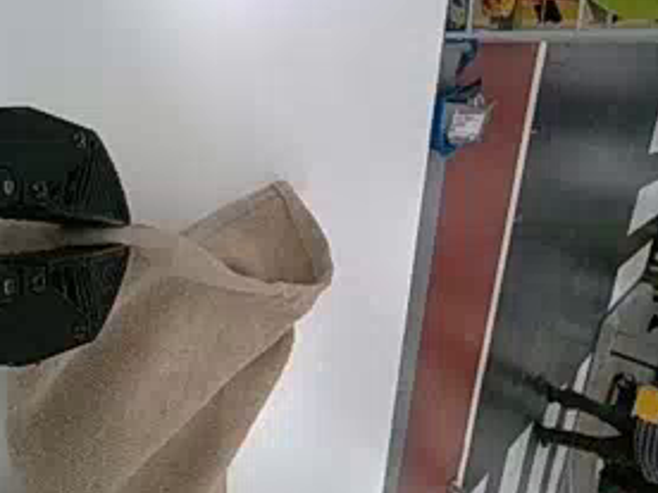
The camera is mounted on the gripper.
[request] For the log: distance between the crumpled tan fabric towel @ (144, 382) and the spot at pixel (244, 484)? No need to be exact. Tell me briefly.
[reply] From the crumpled tan fabric towel @ (144, 382) to the spot at pixel (244, 484) it is 20 cm.
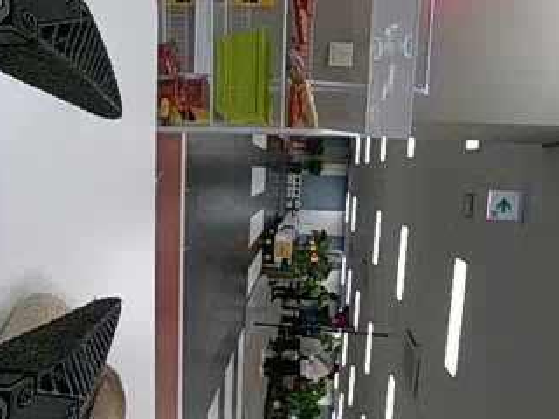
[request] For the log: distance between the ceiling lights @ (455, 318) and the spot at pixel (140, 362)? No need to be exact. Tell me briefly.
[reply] From the ceiling lights @ (455, 318) to the spot at pixel (140, 362) it is 426 cm.
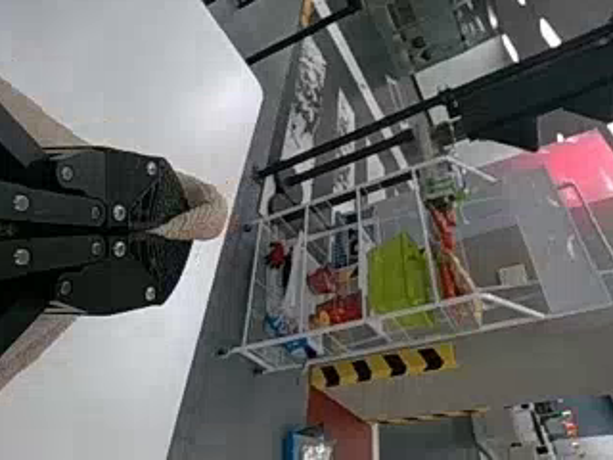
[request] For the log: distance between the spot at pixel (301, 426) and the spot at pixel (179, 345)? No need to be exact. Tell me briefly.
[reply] From the spot at pixel (301, 426) to the spot at pixel (179, 345) it is 182 cm.
